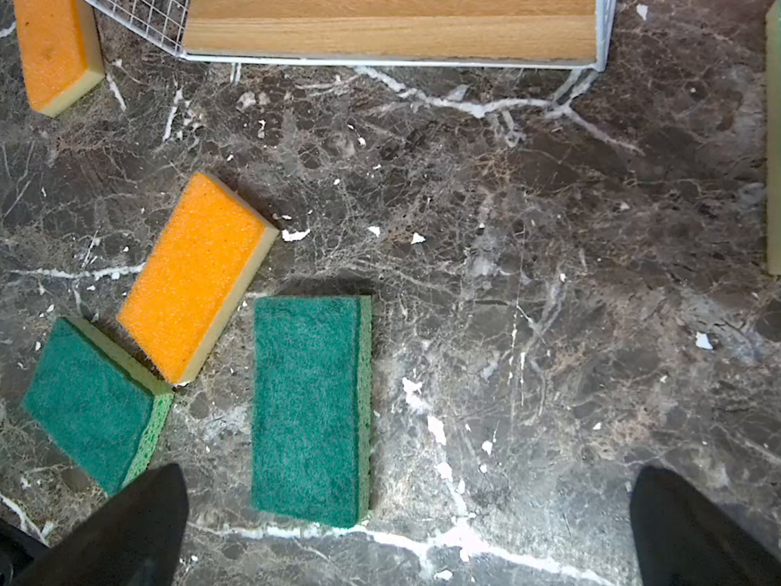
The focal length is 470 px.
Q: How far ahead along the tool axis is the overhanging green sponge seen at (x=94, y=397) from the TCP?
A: The overhanging green sponge seen at (x=94, y=397): 17.9 centimetres.
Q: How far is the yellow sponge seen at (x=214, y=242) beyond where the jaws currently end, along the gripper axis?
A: It's 20.7 centimetres.
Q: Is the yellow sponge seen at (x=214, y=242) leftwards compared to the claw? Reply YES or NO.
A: YES
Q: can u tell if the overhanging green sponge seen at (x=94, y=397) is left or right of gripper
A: I'm going with left.
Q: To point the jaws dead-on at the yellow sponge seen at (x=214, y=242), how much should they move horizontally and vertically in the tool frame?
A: It's 12.7 centimetres left and 5.8 centimetres down.
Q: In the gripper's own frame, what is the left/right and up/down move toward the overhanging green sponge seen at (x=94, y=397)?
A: It's 22.0 centimetres left and 16.0 centimetres down.
